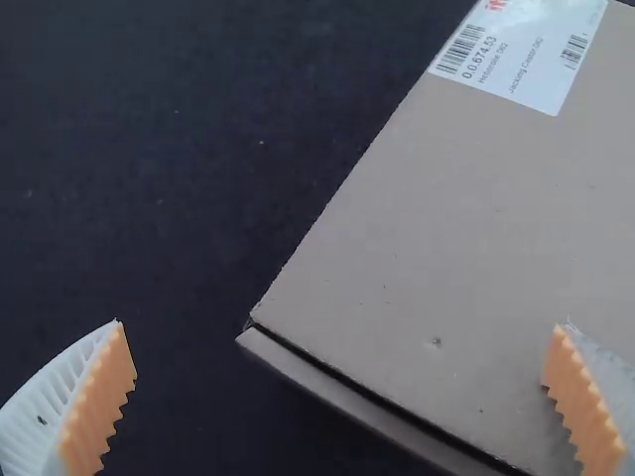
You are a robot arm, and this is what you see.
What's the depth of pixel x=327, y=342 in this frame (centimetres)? 14.1
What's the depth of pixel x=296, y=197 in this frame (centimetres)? 25.2
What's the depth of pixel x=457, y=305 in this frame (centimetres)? 14.2
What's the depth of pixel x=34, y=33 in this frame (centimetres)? 30.0
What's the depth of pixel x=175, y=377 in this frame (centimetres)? 22.3
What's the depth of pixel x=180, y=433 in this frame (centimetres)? 21.5
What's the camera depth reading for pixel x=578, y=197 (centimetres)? 15.2
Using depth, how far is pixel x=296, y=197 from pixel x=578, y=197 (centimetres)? 13.7
